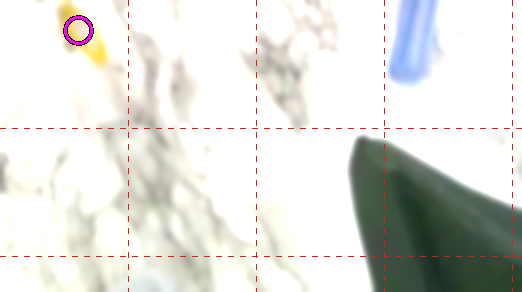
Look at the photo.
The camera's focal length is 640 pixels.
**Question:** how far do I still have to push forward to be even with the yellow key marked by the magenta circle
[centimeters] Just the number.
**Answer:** 20

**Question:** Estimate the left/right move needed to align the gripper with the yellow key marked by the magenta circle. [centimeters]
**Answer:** left by 7

